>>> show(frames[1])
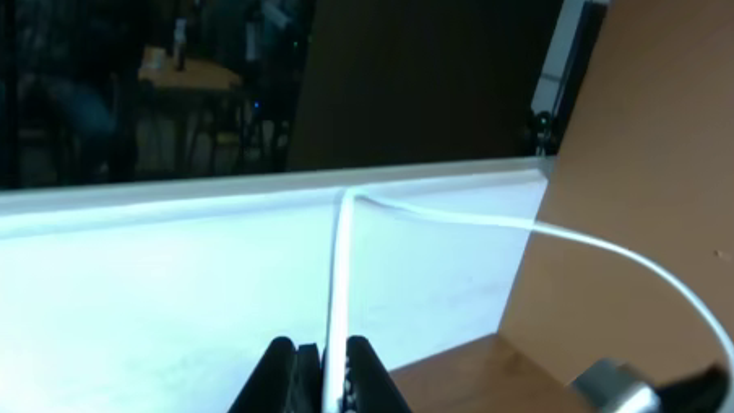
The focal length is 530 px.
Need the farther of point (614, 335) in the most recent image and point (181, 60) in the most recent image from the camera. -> Point (614, 335) in the most recent image
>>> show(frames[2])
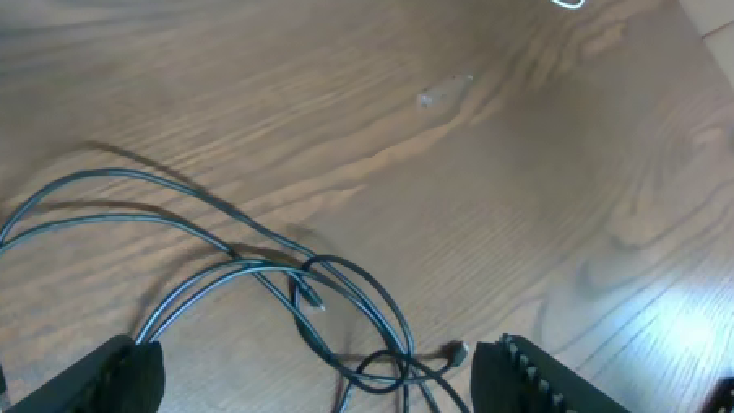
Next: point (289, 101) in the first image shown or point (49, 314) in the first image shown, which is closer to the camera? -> Point (49, 314) in the first image shown
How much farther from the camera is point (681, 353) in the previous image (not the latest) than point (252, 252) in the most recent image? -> 49.8 centimeters
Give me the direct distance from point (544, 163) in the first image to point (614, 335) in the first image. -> 32.9 centimeters
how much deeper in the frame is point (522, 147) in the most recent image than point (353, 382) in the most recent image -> 16.2 centimeters
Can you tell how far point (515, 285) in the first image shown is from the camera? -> 113.0 centimeters
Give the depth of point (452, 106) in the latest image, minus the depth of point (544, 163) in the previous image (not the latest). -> -50.5 centimeters
